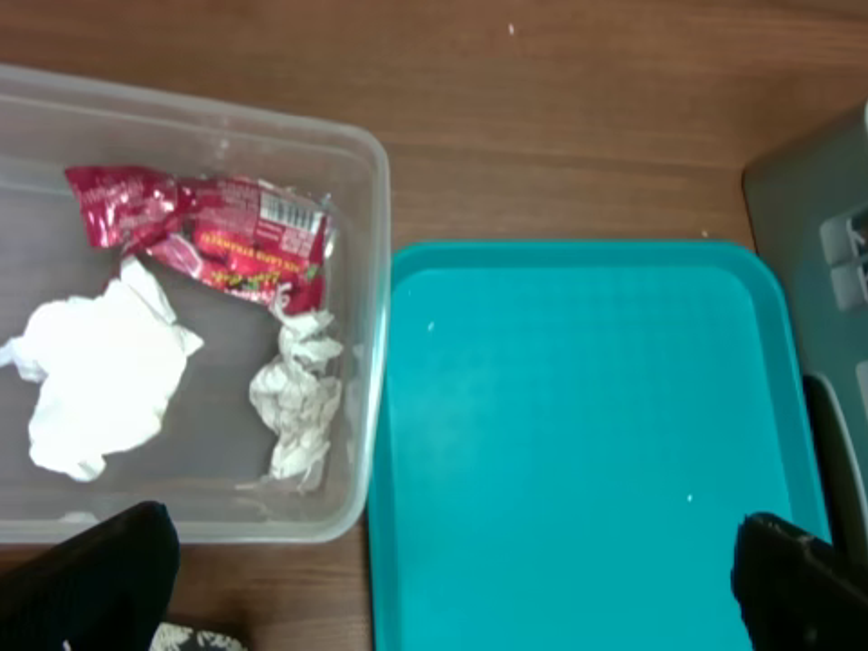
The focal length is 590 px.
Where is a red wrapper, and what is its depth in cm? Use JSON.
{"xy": [228, 228], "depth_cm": 32.9}
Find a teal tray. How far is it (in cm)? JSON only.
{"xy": [594, 427], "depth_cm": 38.0}
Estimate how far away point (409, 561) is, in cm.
33.6
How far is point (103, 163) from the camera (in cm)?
29.5
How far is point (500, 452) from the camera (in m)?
0.362
